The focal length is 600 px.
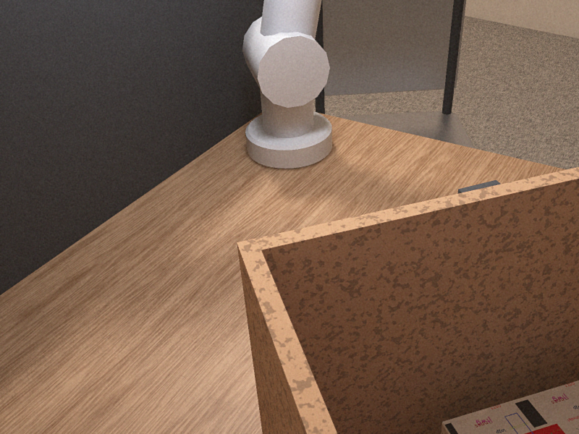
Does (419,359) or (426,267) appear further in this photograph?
(419,359)

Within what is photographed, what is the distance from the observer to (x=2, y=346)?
21.98 inches

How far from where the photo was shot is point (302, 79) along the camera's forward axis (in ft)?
2.386

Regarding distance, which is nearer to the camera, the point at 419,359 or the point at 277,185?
the point at 419,359

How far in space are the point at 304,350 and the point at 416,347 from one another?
78mm

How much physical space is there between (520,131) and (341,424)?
8.142 feet

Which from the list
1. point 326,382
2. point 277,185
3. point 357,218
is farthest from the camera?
point 277,185

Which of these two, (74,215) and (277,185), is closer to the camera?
(74,215)

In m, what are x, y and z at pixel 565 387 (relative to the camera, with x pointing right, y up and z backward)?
(0.181, -0.112, -0.394)

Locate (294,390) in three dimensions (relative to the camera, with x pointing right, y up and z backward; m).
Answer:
(0.002, -0.067, -0.231)

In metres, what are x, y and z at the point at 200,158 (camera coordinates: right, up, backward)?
(-0.122, 0.081, -0.826)

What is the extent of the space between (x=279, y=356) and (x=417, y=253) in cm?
12.4

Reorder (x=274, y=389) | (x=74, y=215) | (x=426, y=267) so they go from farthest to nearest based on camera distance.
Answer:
(x=74, y=215), (x=426, y=267), (x=274, y=389)

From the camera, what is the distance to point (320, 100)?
1.761m

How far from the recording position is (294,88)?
73.1cm

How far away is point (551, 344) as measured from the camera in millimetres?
425

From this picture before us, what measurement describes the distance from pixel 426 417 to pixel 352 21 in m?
1.388

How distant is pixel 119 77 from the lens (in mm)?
671

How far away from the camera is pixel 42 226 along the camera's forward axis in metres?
0.638

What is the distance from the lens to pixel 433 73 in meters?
1.731

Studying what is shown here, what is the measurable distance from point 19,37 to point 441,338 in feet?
1.502

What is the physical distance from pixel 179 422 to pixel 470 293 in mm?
257

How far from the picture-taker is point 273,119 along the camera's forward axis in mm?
775
